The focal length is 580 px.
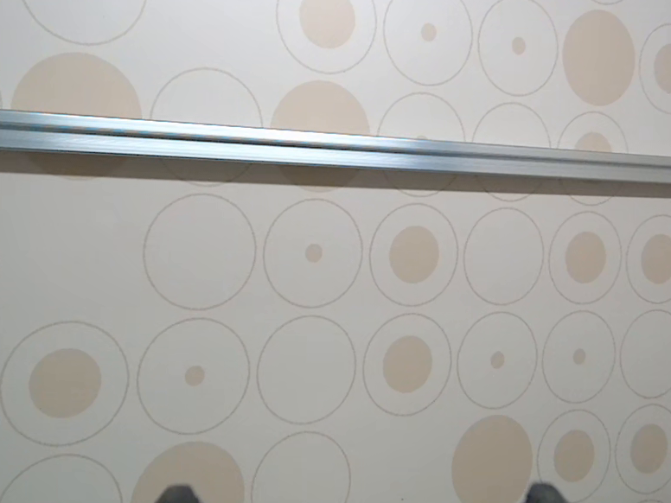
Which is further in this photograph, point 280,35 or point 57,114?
point 280,35

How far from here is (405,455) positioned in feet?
2.140

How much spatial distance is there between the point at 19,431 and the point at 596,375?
0.621m

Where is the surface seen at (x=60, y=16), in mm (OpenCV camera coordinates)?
(-242, -195, 503)

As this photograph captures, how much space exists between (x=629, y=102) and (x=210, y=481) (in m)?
0.618

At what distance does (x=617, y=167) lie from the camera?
655mm

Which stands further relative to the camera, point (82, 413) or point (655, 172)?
point (655, 172)

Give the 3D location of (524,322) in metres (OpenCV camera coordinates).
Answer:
(0.221, 0.075, 0.679)

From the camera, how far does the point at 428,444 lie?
0.659m

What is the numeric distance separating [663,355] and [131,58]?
0.703 meters

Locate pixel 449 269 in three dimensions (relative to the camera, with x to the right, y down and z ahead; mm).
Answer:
(127, 16, 644)

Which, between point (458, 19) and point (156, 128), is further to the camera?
point (458, 19)

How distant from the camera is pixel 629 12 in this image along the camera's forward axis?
0.669 metres

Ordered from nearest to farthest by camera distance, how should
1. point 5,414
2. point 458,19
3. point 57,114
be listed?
point 57,114 → point 5,414 → point 458,19

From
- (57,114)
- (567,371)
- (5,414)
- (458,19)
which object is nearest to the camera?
(57,114)

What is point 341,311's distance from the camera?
614 millimetres

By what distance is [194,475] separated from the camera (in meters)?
0.588

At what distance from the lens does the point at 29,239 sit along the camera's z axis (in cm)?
52.2

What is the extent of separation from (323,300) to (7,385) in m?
0.292

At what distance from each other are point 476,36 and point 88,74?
39.7 centimetres

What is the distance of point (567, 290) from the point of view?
691 mm

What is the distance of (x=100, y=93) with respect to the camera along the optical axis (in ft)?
1.706

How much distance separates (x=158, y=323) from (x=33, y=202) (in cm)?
15.0
